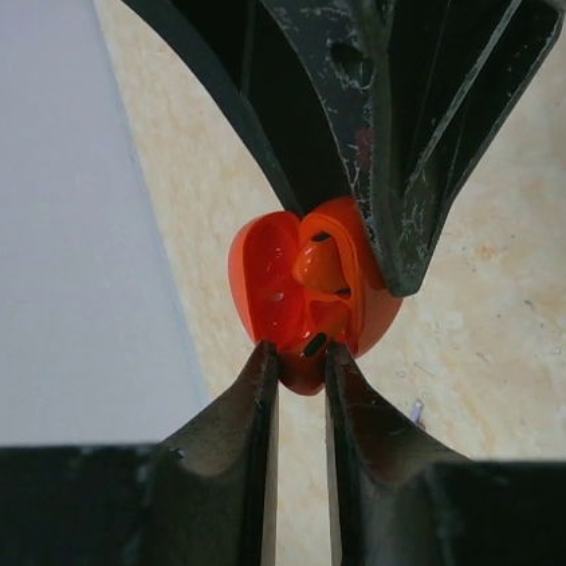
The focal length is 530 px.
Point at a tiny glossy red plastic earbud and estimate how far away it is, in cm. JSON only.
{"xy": [310, 291], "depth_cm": 15.0}
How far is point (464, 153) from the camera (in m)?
0.134
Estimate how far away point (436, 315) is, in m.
0.369
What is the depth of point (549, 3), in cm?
11.1
